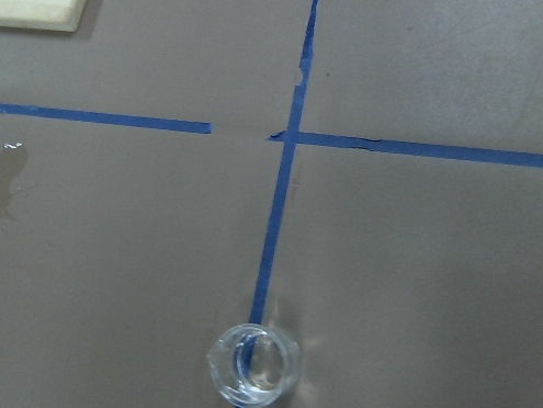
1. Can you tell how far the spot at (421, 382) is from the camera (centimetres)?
35.1 centimetres
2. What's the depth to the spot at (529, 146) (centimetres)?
36.6 centimetres
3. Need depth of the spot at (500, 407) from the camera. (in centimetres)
33.6 centimetres
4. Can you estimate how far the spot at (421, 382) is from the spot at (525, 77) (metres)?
0.234 metres
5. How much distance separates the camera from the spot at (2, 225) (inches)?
18.3 inches
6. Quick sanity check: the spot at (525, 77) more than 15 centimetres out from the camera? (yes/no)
yes
